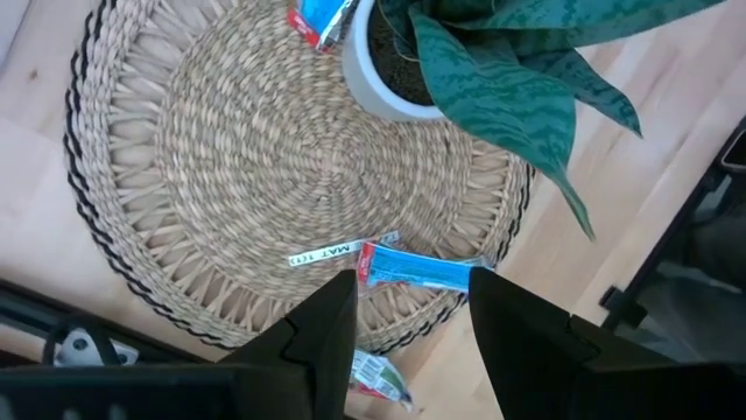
left or right of the gripper, the blue bar near 421,271? Right.
How far should the end effector advance along its axis to be level with the blue bar near 421,271 in millimetres? 181 mm.
